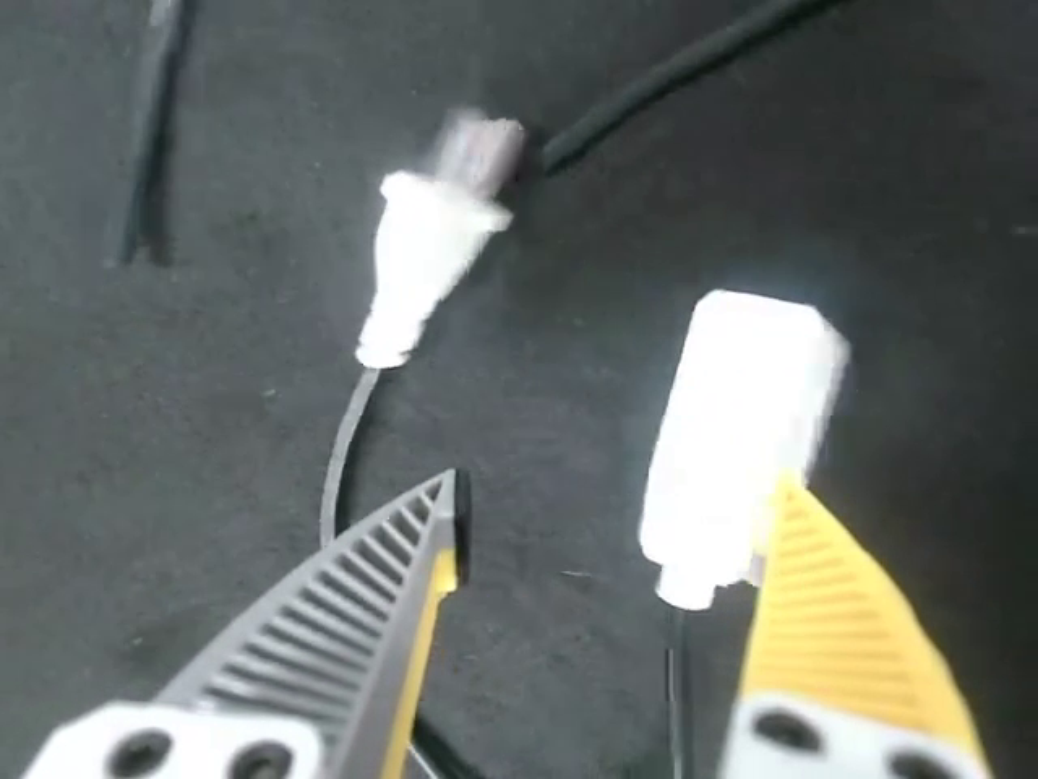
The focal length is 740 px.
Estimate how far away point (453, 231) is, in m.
0.143
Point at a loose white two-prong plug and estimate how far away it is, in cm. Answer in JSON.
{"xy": [425, 262], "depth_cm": 14.6}
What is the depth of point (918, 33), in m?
0.134
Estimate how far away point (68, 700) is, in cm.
19.1
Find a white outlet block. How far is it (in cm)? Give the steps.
Location: (738, 429)
Opposite edges: (659, 432), (804, 474)
Apparent size = sqrt((804 - 659)**2 + (474 - 432)**2) = 151 px
Physical size ~ 2.9 cm
Depth = focal length * physical size / apparent size = 740 * 2.9 / 151 = 14.2 cm
